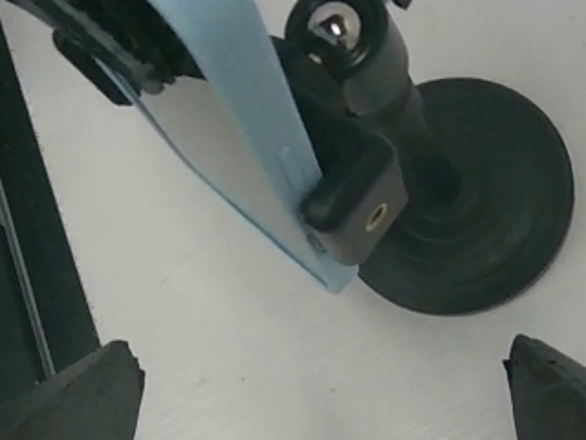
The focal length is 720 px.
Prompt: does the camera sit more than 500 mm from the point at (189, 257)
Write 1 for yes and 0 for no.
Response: 0

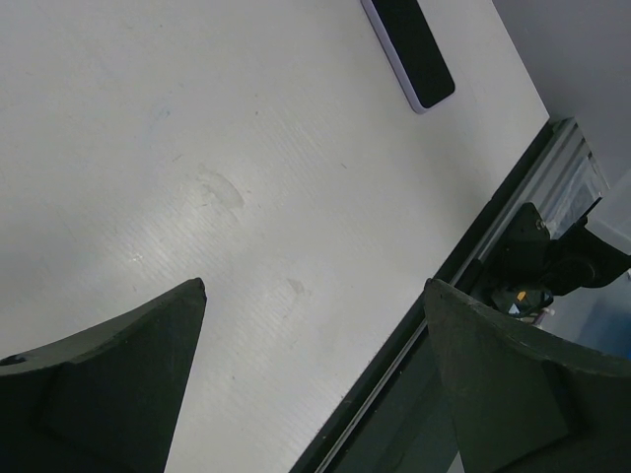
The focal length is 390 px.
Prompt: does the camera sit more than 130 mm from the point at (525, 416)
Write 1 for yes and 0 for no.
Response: 0

